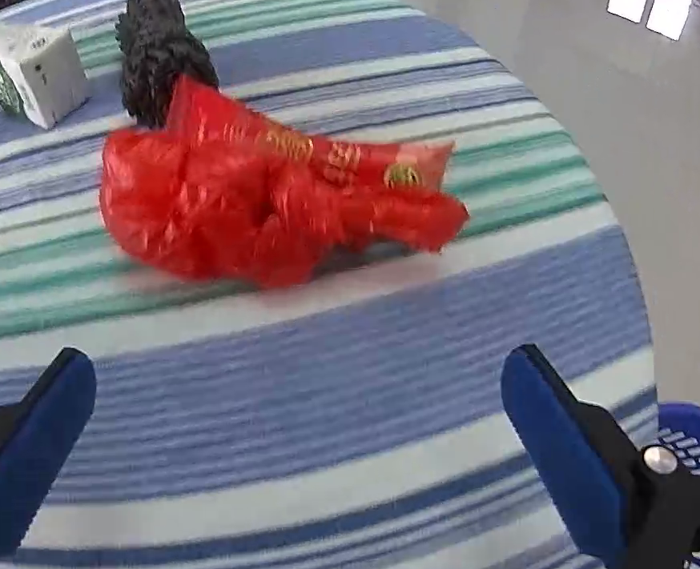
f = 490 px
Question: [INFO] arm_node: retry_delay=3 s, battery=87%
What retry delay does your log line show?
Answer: The log line shows a retry delay of 3 s.

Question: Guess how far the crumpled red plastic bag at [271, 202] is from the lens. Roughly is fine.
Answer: About 15 cm.

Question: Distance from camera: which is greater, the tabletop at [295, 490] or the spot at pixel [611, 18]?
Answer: The spot at pixel [611, 18].

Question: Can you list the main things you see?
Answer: Red crumpled plastic, dark textured object, white box-like object, striped tablecloth

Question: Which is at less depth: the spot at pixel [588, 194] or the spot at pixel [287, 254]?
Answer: The spot at pixel [287, 254].

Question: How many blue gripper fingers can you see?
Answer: I can see two blue gripper fingers.

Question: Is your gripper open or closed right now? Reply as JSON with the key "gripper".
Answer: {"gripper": "open"}

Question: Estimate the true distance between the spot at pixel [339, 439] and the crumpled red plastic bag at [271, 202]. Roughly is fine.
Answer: About 8 cm.

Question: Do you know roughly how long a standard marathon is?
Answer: About 42.2 kilometres

